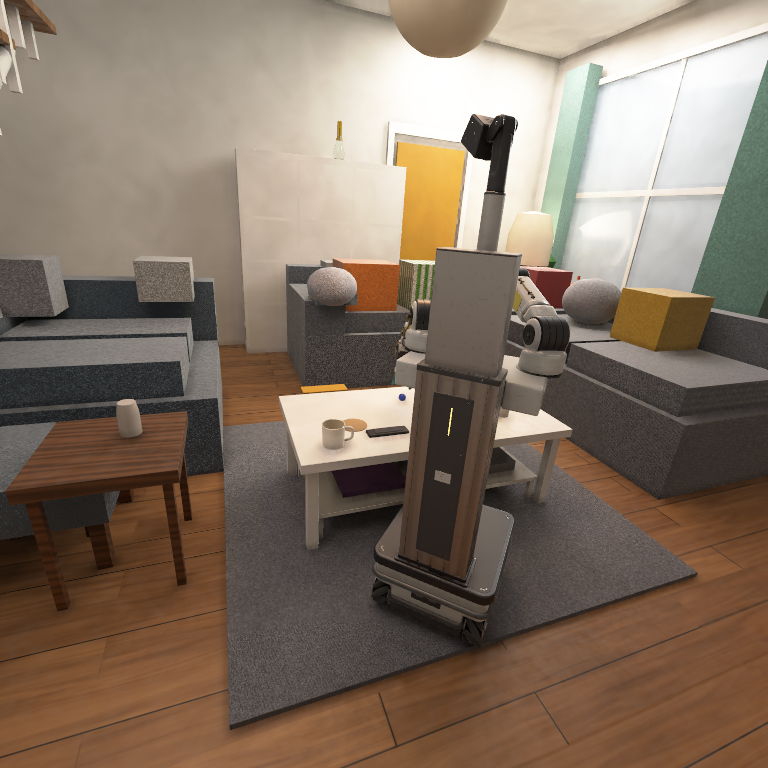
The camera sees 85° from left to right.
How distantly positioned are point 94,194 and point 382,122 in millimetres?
2579

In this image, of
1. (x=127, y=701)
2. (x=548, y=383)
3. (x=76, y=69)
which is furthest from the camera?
(x=76, y=69)

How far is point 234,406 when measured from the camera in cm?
291.6

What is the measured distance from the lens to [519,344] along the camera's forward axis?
127.83 inches

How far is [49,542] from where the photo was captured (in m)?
1.30

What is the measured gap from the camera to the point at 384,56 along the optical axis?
3.77 metres

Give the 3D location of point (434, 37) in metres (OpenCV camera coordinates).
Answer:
(0.208, -1.430, 1.731)

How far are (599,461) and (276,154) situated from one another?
11.099ft

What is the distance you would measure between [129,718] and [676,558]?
2.04 metres

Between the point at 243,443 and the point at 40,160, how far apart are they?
9.450 feet

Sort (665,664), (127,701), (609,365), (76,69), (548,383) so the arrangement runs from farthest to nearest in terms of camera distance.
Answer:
(76,69) > (548,383) > (609,365) > (665,664) > (127,701)

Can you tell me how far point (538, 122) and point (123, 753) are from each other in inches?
218.82

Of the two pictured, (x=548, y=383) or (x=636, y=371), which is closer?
(x=636, y=371)

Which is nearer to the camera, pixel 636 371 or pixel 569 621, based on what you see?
pixel 569 621

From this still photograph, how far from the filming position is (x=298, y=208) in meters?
3.71

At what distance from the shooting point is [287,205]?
3.67 m

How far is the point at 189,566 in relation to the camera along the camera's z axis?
1.60 metres

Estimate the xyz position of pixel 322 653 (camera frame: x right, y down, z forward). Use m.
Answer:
(-0.190, 0.831, 1.292)

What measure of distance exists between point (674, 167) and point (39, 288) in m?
4.42

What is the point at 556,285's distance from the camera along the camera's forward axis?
12.676ft

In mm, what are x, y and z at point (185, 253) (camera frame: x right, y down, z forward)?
(-1797, -1181, 3795)

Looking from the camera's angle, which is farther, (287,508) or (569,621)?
(287,508)

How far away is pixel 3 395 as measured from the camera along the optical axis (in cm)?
176.7
